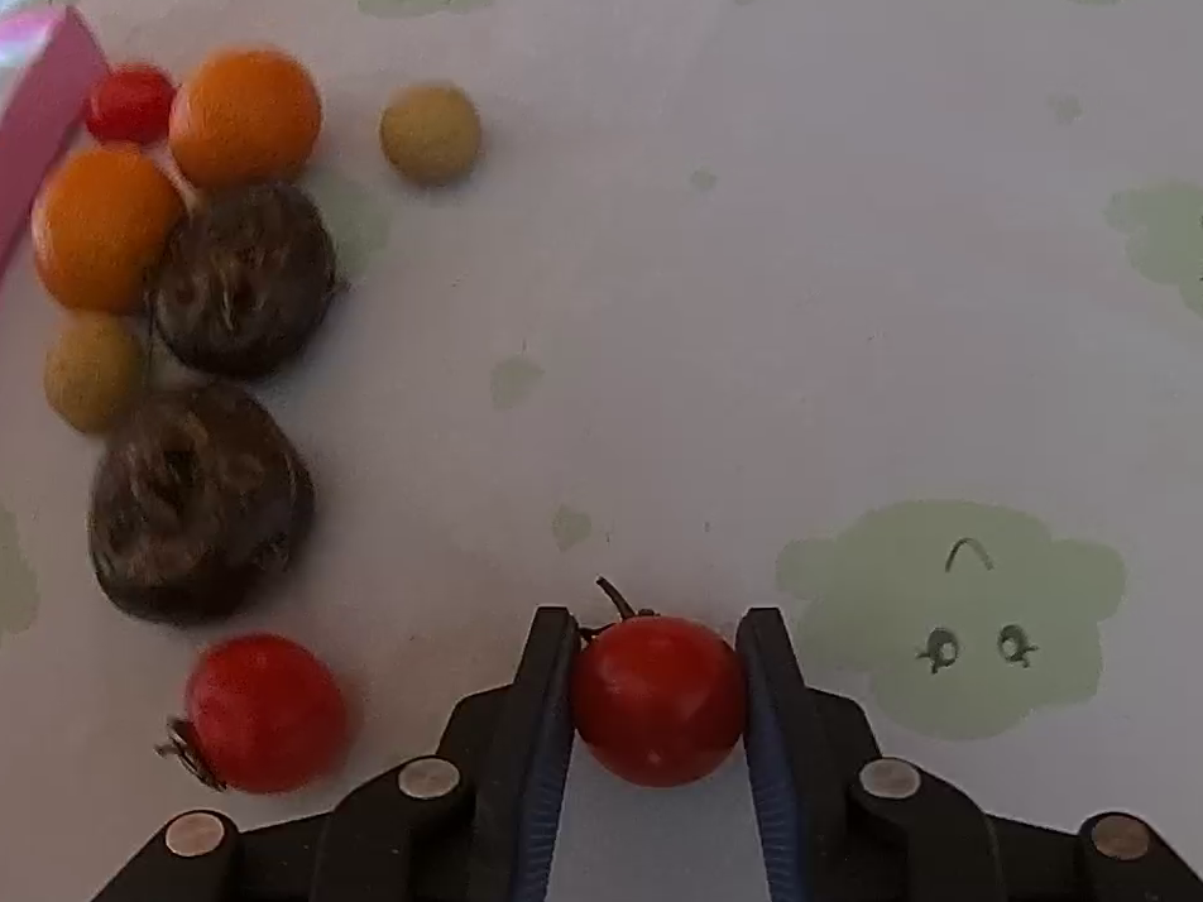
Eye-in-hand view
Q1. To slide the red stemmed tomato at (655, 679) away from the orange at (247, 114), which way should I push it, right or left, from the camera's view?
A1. Right

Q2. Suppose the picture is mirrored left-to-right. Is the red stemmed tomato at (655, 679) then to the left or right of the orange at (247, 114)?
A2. Left

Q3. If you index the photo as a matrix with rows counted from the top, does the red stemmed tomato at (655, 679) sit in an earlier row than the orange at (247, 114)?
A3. No

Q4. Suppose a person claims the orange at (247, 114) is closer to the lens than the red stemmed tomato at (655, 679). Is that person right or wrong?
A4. Wrong

